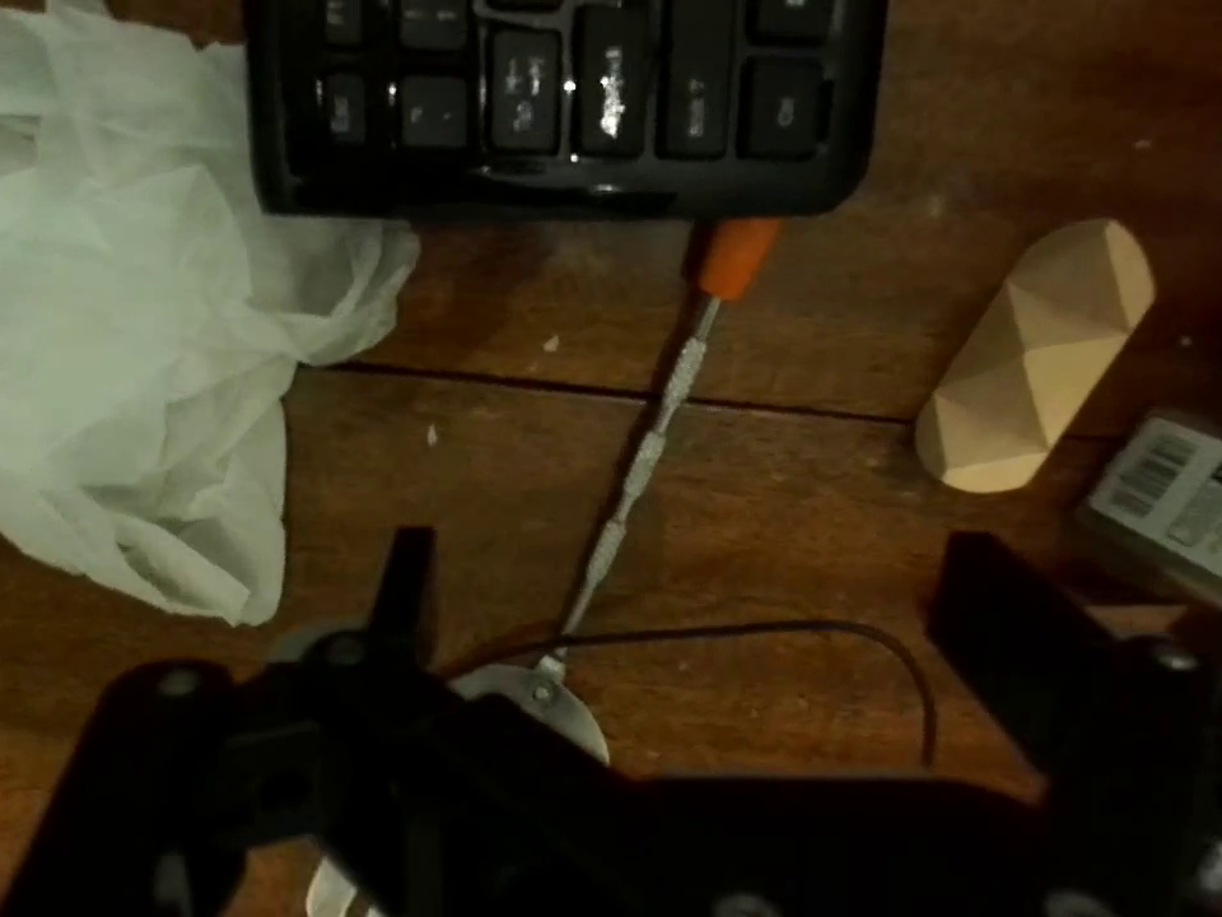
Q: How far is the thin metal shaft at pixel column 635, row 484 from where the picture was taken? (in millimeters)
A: roughly 257 millimeters
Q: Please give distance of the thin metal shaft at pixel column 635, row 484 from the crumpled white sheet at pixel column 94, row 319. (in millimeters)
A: roughly 142 millimeters
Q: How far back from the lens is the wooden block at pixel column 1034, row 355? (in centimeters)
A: roughly 23.7 centimeters
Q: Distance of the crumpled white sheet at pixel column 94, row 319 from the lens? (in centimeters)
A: roughly 21.6 centimeters
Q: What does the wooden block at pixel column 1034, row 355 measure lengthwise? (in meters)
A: roughly 0.075 meters
